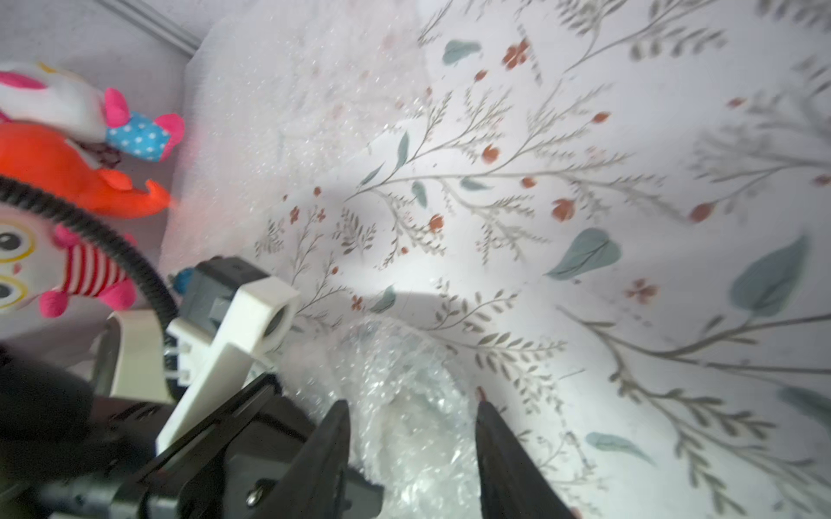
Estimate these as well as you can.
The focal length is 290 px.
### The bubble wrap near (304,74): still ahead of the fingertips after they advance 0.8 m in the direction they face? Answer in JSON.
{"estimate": false}

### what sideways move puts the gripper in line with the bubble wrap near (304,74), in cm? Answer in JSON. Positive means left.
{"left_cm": 12.6}

